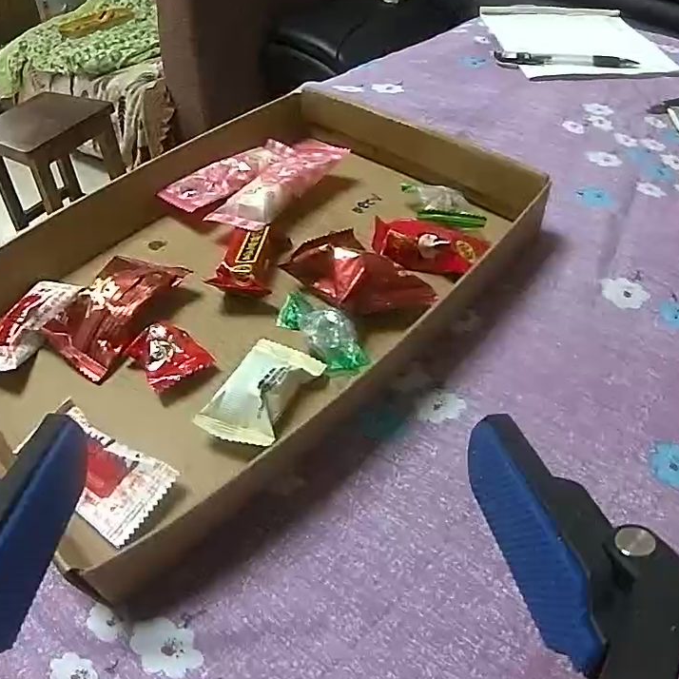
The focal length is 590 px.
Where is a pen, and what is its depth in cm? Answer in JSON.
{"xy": [565, 60], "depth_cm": 50.5}
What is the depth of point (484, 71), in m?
0.505
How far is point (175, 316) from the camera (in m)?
0.298
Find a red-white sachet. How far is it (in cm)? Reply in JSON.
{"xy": [122, 484], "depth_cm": 21.5}
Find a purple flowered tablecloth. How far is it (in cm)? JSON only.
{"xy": [378, 650], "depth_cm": 16.2}
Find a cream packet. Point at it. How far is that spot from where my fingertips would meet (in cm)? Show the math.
Where the fingertips would meet: at (284, 423), depth ≈ 12.9 cm
Cream packet: at (260, 403), depth ≈ 22.7 cm
Forward = object depth − fingertip depth = 22.7 − 12.9 = 9.8 cm
Right of the fingertips ≈ -0.9 cm
Down from the fingertips ≈ 2.0 cm
Total distance = √(forward² + right² + down²) = √(9.8² + (-0.9)² + 2.0²) = 10.0 cm
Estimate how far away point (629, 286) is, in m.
0.273
